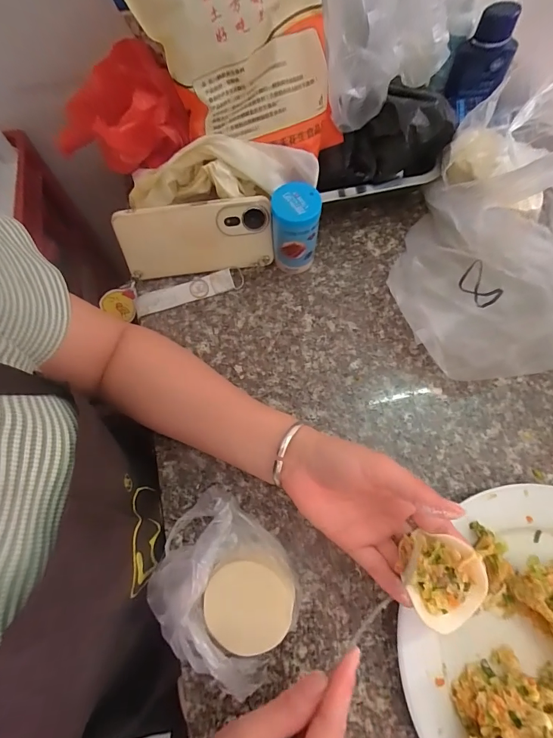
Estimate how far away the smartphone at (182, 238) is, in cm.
41.2
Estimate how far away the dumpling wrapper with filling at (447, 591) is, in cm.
26.6
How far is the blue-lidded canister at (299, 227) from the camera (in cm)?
40.7
